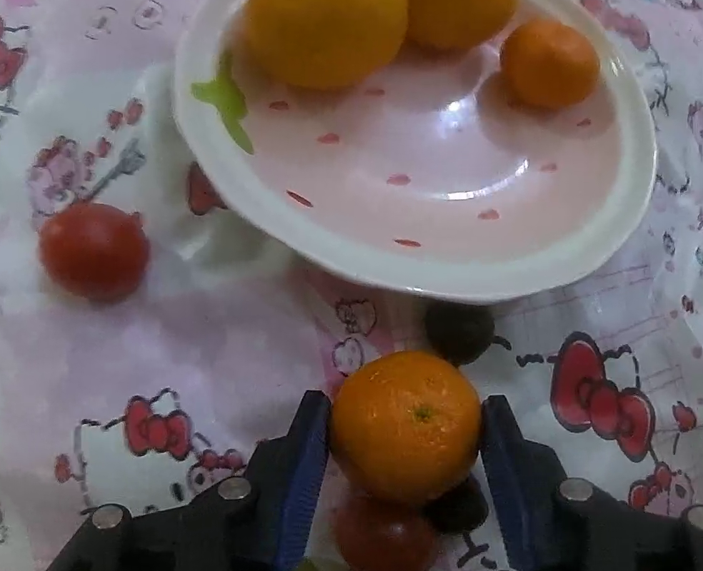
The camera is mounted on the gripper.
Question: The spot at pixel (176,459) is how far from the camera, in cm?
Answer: 12.3 cm

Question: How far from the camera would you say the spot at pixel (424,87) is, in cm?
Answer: 17.3 cm

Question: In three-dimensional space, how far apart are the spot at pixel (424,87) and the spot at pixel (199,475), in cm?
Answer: 17.1 cm

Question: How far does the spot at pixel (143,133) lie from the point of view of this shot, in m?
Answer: 0.145 m

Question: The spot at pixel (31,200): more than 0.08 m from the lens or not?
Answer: yes

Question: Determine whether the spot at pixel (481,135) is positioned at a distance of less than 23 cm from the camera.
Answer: yes

